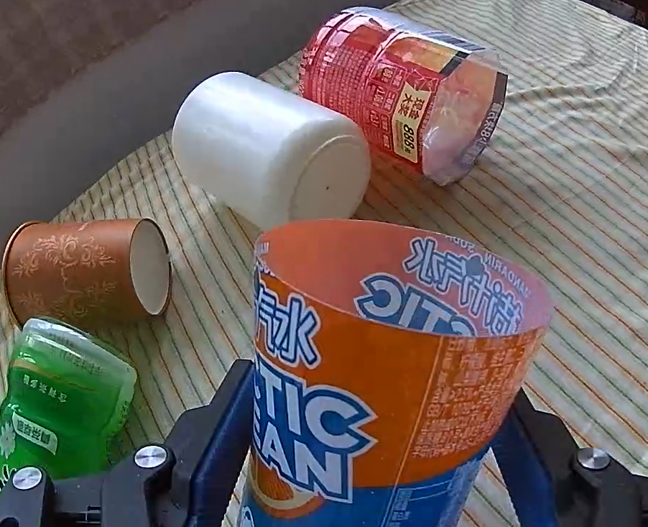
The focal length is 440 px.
Q1. Calculate the distance from the orange-and-blue Arctic Ocean cup at (386,401) to the striped tablecloth at (616,264).
A1. 0.184 m

Q2. Work out how far the red cup at (408,92) is from the camera's viewpoint.
A2. 0.194 m

Q3. the depth at the brown paper cup at (85,272)?
A3. 0.198 m

